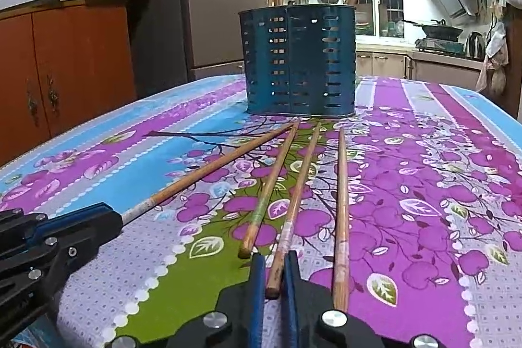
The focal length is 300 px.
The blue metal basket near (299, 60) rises 129 mm from the tabletop.
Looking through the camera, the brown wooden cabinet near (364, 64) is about 2847 mm away.
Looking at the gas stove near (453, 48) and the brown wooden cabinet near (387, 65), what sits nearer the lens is the gas stove.
